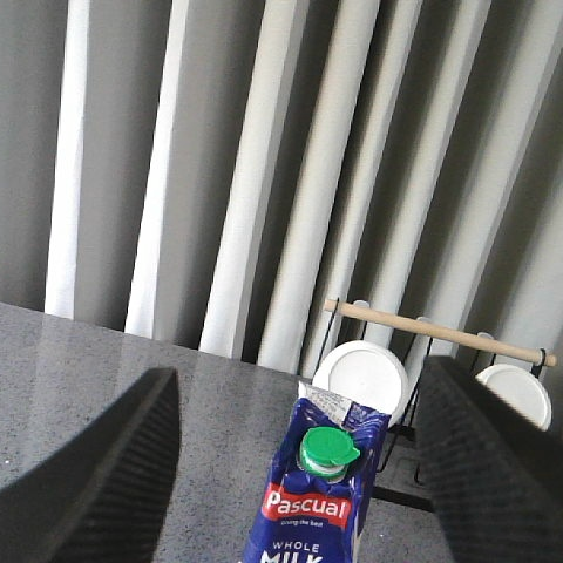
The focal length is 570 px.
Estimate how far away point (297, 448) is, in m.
0.350
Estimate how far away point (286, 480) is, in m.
0.335
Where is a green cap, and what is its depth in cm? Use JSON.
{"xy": [326, 450], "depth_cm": 34.2}
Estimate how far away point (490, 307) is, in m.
0.790
